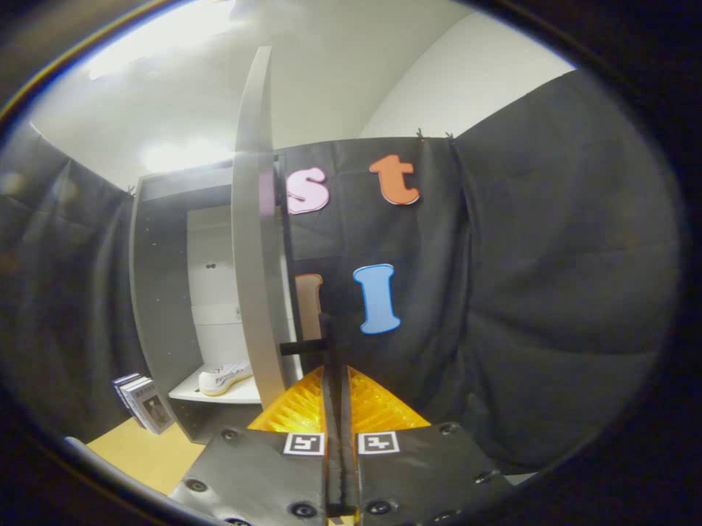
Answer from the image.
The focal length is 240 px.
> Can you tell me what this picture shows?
A gripper is in front of an open grey cabinet with a pale shoe on its shelf, with books standing beside it and large colourful letters on a black curtain behind.
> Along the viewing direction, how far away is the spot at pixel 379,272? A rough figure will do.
91 centimetres, roughly.
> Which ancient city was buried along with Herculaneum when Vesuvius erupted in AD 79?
Pompeii was buried in that eruption.
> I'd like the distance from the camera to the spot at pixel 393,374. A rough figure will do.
About 89 centimetres from the camera.
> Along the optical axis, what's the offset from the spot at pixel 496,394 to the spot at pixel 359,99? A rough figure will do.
The spot at pixel 359,99 is 115 centimetres farther back.
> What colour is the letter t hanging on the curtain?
The letter t is orange.
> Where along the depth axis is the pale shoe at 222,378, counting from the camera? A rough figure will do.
I'd estimate 44 centimetres.
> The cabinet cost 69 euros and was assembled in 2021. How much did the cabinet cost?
The cabinet cost 69 euros.
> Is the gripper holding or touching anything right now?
It looks to be at the dark handle of the cabinet door.
